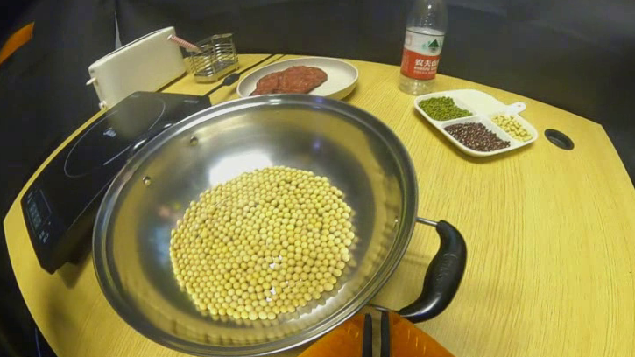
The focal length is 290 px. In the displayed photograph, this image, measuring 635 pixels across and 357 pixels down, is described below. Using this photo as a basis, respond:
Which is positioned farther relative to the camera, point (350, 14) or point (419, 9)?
point (350, 14)

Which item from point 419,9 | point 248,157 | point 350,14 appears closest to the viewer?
point 248,157

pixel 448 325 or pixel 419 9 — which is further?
pixel 419 9

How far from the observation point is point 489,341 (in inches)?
5.78

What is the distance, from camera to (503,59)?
1.314 ft

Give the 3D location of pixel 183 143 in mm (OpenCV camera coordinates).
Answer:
(-146, -44, 278)

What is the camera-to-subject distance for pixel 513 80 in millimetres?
414

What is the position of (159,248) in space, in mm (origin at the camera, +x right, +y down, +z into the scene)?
(-153, 69, 228)

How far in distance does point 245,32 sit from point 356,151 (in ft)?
2.024

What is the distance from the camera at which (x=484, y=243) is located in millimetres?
214

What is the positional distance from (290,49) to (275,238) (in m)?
0.571

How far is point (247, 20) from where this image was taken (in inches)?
23.71

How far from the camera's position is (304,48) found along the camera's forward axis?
23.79 inches

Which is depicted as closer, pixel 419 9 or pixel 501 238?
pixel 501 238

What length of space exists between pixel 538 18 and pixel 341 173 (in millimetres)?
485

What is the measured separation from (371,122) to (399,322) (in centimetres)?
17.4

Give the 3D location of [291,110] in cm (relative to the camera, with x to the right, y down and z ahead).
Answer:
(-2.8, -7.8, 27.7)

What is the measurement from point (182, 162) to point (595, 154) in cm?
57.8

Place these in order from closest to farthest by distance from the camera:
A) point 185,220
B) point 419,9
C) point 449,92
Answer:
point 185,220 < point 419,9 < point 449,92

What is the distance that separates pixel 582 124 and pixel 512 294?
0.441m

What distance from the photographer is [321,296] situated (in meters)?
0.187

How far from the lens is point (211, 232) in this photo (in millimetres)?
245

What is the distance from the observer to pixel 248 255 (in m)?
0.222
